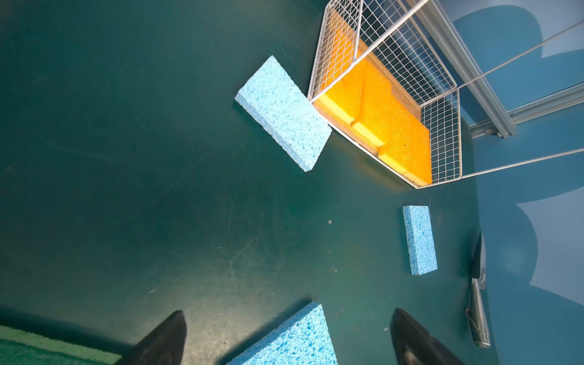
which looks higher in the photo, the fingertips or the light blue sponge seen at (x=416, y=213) the light blue sponge seen at (x=416, y=213)
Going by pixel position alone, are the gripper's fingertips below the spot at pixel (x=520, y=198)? yes
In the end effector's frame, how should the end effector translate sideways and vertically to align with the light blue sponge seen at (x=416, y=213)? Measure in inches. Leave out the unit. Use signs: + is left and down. (-9.5, 4.6)
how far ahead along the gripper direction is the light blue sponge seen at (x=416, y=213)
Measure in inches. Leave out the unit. 10.4
